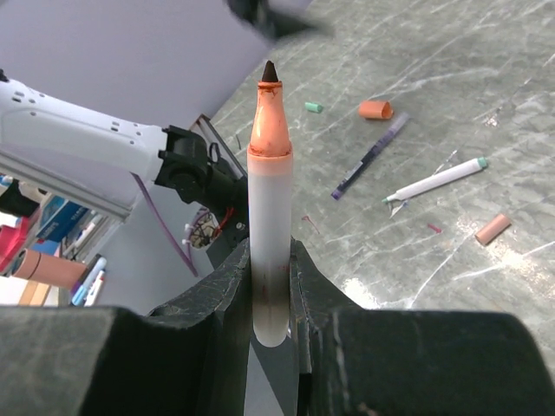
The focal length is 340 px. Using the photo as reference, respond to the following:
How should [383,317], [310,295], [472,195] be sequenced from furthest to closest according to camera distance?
1. [472,195]
2. [310,295]
3. [383,317]

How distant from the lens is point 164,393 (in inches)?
1.83

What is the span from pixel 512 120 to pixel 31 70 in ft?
2.46

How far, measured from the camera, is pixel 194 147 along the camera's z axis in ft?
1.60

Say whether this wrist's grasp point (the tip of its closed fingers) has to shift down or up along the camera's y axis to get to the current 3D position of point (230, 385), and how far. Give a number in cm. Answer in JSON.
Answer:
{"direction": "down", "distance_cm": 2.2}

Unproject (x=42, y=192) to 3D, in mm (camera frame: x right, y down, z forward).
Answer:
(-821, -46, 1142)

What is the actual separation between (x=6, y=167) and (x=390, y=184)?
694 millimetres

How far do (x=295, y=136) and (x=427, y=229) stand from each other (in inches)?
10.90

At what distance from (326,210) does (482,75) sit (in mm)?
242

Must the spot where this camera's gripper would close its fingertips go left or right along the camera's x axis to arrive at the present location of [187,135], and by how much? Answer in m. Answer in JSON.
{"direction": "left", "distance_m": 0.134}

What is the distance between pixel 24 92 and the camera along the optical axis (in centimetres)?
39.2

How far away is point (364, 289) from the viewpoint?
37.1 centimetres

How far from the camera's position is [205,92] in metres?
0.76

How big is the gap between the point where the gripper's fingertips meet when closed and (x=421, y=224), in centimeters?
26.2

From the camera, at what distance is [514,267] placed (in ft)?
0.97

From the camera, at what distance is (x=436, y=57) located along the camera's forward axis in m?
0.45

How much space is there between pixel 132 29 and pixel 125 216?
406 millimetres

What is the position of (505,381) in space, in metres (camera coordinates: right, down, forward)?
(0.019, 0.015, 0.029)

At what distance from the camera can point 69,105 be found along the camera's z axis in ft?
1.37

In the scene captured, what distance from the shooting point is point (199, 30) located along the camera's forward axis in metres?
0.68

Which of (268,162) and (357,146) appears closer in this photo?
(268,162)

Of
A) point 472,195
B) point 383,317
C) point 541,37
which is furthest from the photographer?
point 541,37

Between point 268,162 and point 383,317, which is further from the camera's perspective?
point 268,162

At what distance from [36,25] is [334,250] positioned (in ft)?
2.04

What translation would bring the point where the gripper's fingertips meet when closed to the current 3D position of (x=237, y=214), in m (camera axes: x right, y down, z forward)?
(-0.070, -0.005, 0.398)

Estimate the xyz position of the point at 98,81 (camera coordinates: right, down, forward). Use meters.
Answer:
(-0.363, -0.243, 0.659)

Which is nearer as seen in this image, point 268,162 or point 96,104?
point 268,162
